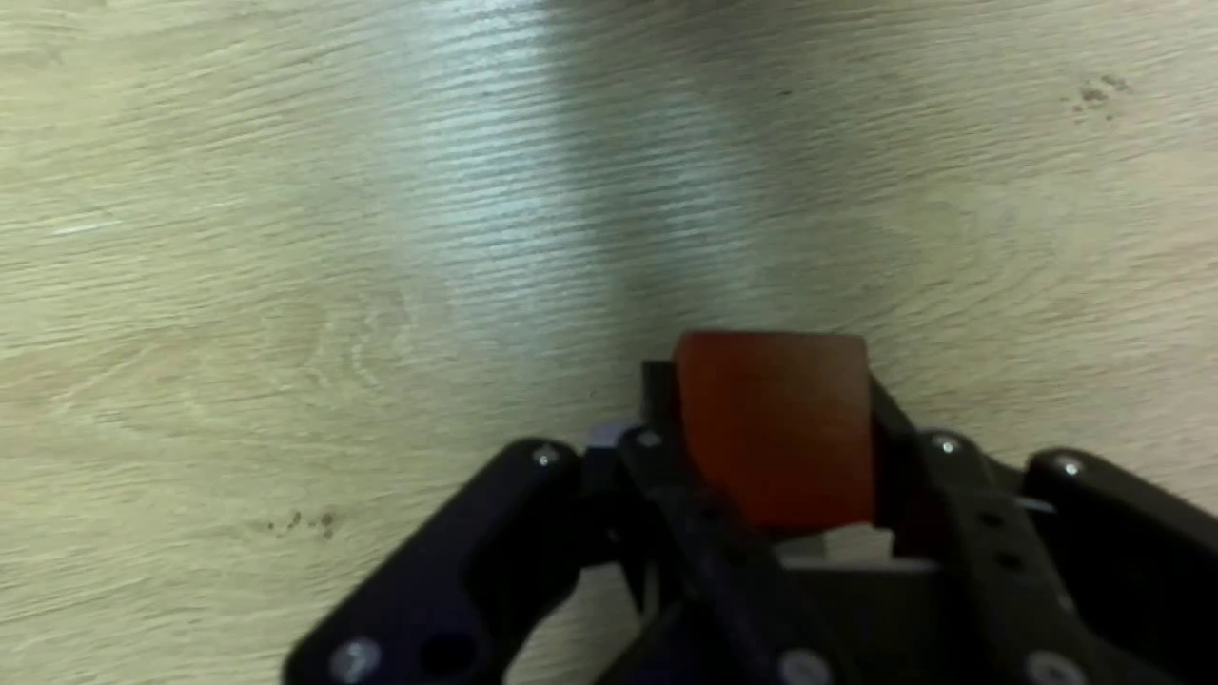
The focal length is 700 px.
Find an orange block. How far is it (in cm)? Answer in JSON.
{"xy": [779, 427], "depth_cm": 13.9}
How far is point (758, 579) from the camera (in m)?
0.086
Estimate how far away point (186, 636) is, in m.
0.233
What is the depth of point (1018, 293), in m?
0.249
